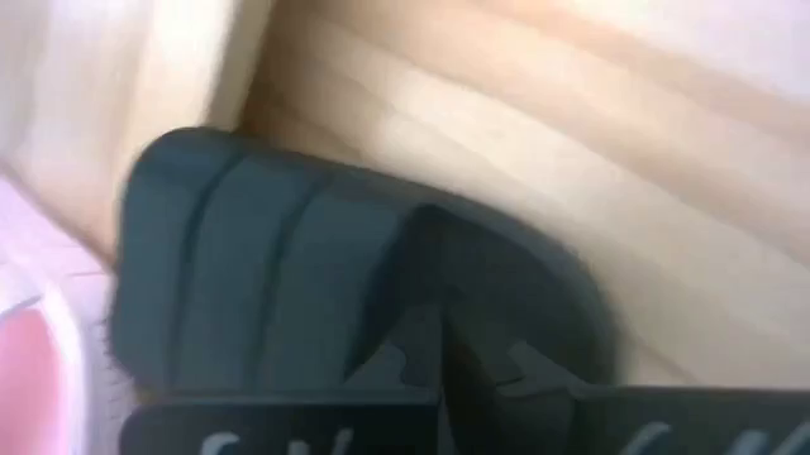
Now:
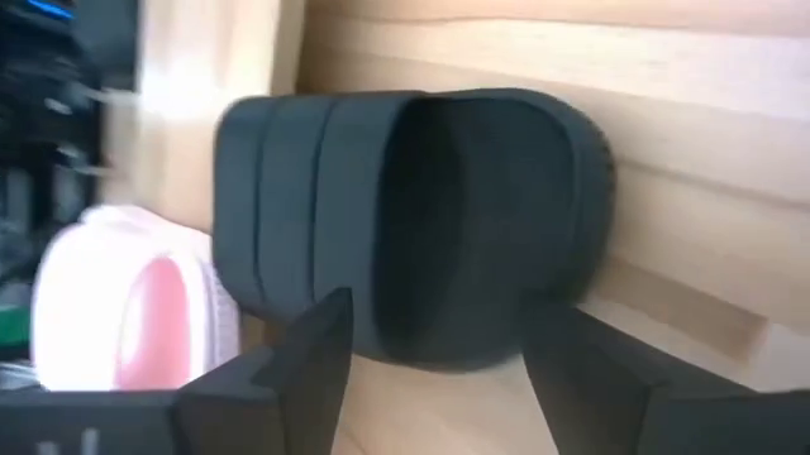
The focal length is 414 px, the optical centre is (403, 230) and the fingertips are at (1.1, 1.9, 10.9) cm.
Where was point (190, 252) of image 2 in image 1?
[69, 298]
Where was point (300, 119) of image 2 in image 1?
[262, 192]
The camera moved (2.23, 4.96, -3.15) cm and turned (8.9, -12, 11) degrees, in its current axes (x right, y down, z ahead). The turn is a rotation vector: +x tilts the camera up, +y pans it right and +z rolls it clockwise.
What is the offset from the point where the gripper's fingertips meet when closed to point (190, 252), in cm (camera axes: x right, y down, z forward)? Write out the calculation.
Same point in image 1: (69, 298)
Lens distortion: small
With the camera's turn undone = (69, 298) rotated by (-8.9, 12, -11) degrees = (204, 403)
Parallax in y = 403 − 252 = 151 px
Pixels from centre = 403 − 230 = 173 px
Depth = (focal length × move down − pixels from centre × move ahead) / parallax = (414 × 4.96 − 173 × (-3.15)) / 151 = (2053.44 − (-544.95)) / 151 = 2598.39 / 151 = 17.2 cm
Right of the camera = (x − centre x) × depth / focal length = (190 − 403) × 17.2 / 414 = -8.8 cm
Down from the camera = (y − centre y) × depth / focal length = (252 − 230) × 17.2 / 414 = 0.9 cm
Offset = (right, down, depth) − fingertips = (-8.8, 0.9, 17.2) − (1.1, 1.9, 10.9) = (-9.9, -1.0, 6.3) cm
Between the fingers? no
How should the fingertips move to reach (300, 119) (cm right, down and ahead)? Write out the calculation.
Same point in image 1: (262, 192)
Lens distortion: small
With the camera's turn undone = (262, 192) rotated by (-8.9, 12, -11) degrees = (355, 275)
Parallax in y = 275 − 119 = 156 px
Pixels from centre = 275 − 230 = 45 px
Depth = (focal length × move down − pixels from centre × move ahead) / parallax = (414 × 4.96 − 45 × (-3.15)) / 156 = (2053.44 − (-141.75)) / 156 = 2195.19 / 156 = 14.1 cm
Right of the camera = (x − centre x) × depth / focal length = (300 − 403) × 14.1 / 414 = -3.5 cm
Down from the camera = (y − centre y) × depth / focal length = (119 − 230) × 14.1 / 414 = -3.8 cm
Offset = (right, down, depth) − fingertips = (-3.5, -3.8, 14.1) − (1.1, 1.9, 10.9) = (-4.6, -5.7, 3.2) cm
Between the fingers? no
